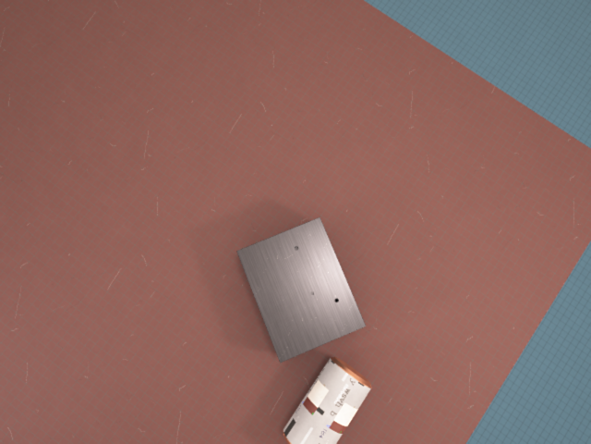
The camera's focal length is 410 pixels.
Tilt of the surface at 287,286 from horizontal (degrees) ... 0
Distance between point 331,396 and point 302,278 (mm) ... 153
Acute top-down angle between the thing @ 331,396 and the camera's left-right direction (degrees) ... 55
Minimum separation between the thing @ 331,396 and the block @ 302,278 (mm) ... 25
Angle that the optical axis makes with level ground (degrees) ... 82
